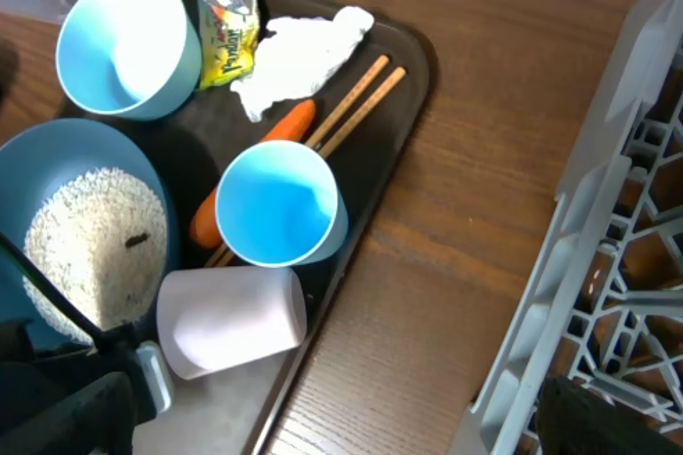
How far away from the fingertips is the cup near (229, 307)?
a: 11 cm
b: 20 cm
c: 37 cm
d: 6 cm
b
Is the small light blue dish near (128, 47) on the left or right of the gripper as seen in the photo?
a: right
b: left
b
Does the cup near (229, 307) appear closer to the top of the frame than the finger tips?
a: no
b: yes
b
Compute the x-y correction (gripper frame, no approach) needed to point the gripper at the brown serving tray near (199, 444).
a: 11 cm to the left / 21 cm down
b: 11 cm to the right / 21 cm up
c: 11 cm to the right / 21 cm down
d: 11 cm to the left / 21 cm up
a
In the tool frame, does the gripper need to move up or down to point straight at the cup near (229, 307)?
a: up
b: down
b
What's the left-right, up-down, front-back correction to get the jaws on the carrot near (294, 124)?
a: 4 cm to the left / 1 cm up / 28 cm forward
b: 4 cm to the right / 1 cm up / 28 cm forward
a
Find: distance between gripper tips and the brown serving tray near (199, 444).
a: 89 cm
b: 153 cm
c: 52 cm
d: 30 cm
d
